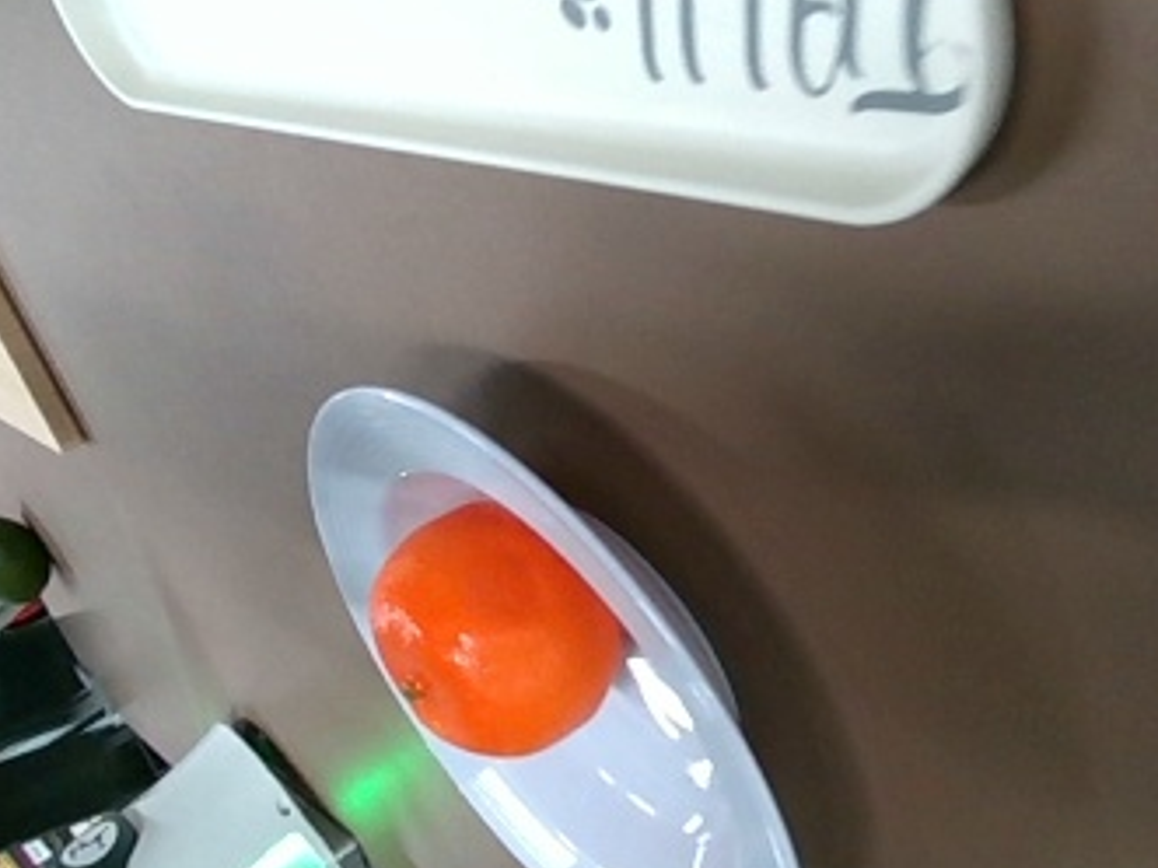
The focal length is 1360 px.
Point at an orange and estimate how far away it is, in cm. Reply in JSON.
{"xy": [498, 649], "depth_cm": 36.6}
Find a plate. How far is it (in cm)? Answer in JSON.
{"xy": [645, 817], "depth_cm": 43.6}
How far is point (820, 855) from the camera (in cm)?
39.5
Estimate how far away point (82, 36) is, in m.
0.45
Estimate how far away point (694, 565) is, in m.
0.36
